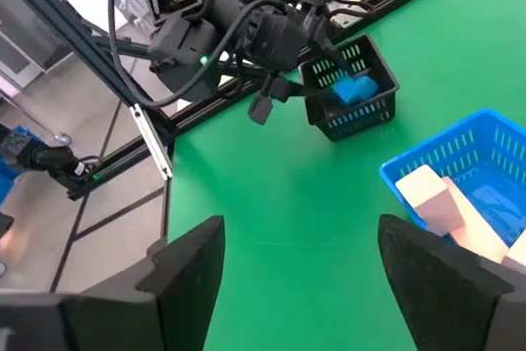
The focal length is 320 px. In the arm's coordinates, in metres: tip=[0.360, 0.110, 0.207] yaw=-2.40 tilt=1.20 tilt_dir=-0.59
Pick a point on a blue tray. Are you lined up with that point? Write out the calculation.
Blue tray: pixel (513, 174)
Going straight down, the gripper lands: below the image
Error right in the image ≈ 0.115 m
Error up in the image ≈ 0.128 m
Image right, in the arm's axes = (cos(yaw), sin(yaw)) = (cos(-2.40), sin(-2.40)) = (-0.737, -0.675)
Image up, in the arm's axes = (-sin(yaw), cos(yaw)) = (0.675, -0.737)
Move = error right * image right + error up * image up = 0.115 * (-0.737, -0.675) + 0.128 * (0.675, -0.737) = (0.002, -0.172) m
Target = tip + move = (0.360, 0.110) + (0.002, -0.172) = (0.362, -0.062) m
Distance to move = sqrt(0.002^2 + (-0.172)^2) = 0.172 m
Lined up (within 0.02 m)? 0.172 >= 0.02, so no
